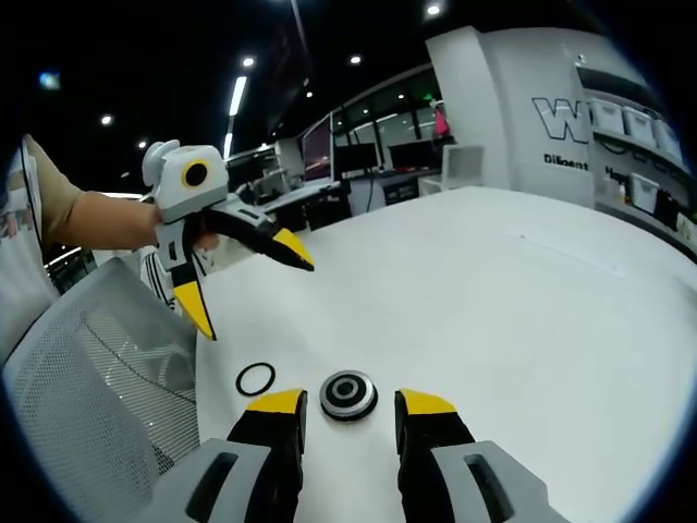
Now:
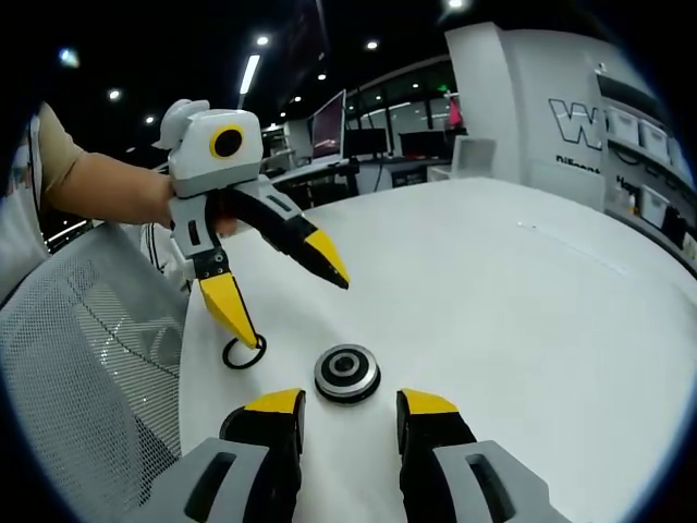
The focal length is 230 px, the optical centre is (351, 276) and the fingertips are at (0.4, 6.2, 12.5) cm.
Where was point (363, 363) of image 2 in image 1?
[361, 386]
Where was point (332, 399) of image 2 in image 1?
[336, 418]
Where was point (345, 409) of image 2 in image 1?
[347, 426]
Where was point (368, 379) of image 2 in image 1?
[367, 400]
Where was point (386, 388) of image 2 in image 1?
[382, 406]
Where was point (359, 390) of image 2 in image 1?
[359, 409]
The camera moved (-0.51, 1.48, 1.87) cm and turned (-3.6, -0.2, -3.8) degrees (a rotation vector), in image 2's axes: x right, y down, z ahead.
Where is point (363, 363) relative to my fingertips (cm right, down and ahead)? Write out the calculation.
Match in image 1: (361, 386)
Lens distortion: small
With the camera's turn undone = (361, 386) rotated by (3.6, 0.2, 3.8) degrees = (355, 369)
Disparity in x = 355 - 363 = -8 px, too small to triangulate
Depth ≈ 14.2 cm
Right of the camera ≈ 0.8 cm
Down from the camera ≈ 5.6 cm
From the fingertips = (right, down, depth) - fingertips = (0.8, 5.6, 14.2) - (0.4, 6.2, 12.5) = (0.4, -0.6, 1.7) cm
Is that point where the fingertips would close? no
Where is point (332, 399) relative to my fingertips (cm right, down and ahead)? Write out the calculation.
Match in image 1: (336, 418)
Lens distortion: too large to triangulate
Depth ≈ 13.3 cm
Right of the camera ≈ -1.2 cm
Down from the camera ≈ 7.9 cm
From the fingertips = (right, down, depth) - fingertips = (-1.2, 7.9, 13.3) - (0.4, 6.2, 12.5) = (-1.6, 1.7, 0.8) cm
Is that point where the fingertips would close? maybe
